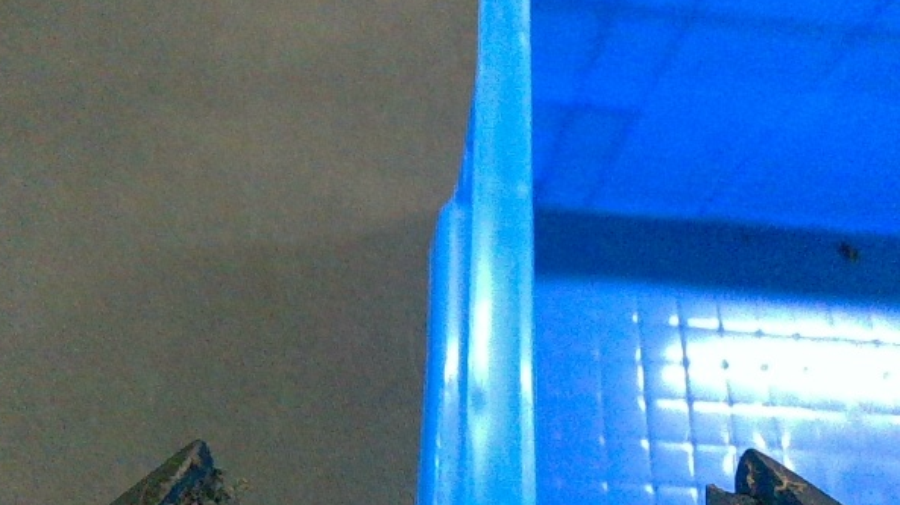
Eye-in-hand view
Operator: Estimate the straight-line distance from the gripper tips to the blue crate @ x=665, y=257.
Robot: It measures 26.1 cm.
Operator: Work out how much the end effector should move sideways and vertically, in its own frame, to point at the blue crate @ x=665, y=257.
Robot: You'd move 11.8 cm to the right and 6.1 cm down.
